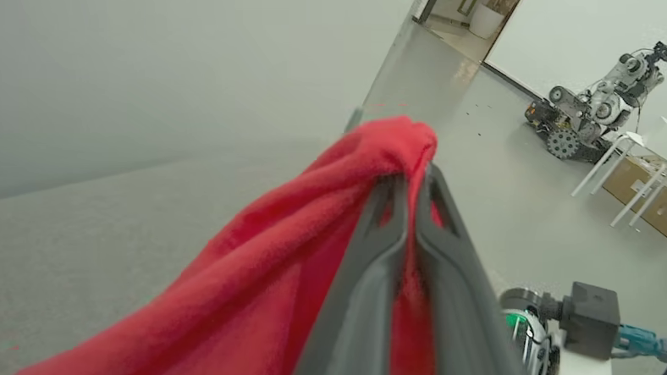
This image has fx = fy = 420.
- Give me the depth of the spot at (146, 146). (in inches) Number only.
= 33.9
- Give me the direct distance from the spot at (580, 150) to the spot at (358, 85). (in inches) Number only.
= 95.5
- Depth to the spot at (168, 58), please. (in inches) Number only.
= 29.8
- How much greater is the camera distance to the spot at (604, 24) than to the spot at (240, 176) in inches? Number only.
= 97.2
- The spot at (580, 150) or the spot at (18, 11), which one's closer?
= spot at (18, 11)
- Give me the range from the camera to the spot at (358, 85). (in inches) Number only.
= 48.1
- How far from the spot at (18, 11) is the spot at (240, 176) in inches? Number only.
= 13.9
